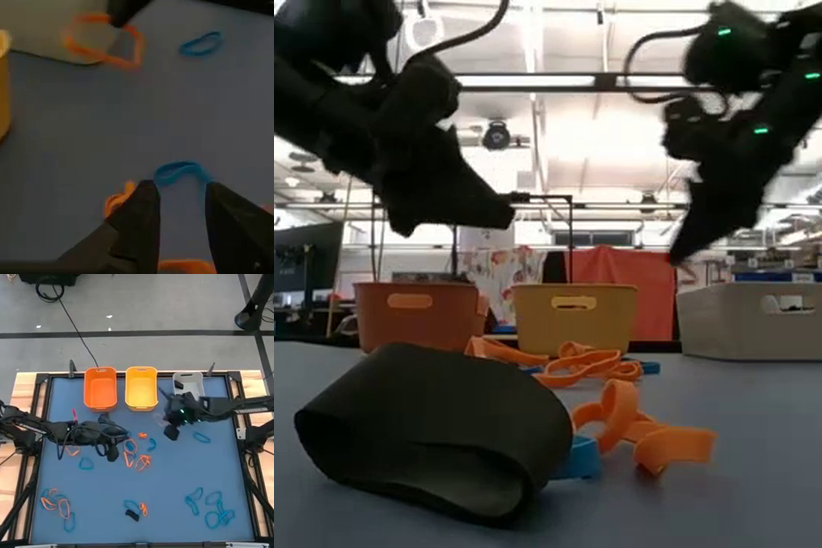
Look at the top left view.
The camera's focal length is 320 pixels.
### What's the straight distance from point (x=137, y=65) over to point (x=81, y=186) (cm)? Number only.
17.5

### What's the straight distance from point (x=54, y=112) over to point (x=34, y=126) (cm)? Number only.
2.4

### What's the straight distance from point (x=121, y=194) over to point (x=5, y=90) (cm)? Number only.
11.8

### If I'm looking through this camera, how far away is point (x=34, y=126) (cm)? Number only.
29.2

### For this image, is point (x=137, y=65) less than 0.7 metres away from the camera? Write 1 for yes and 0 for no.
1

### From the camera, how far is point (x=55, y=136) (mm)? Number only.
284

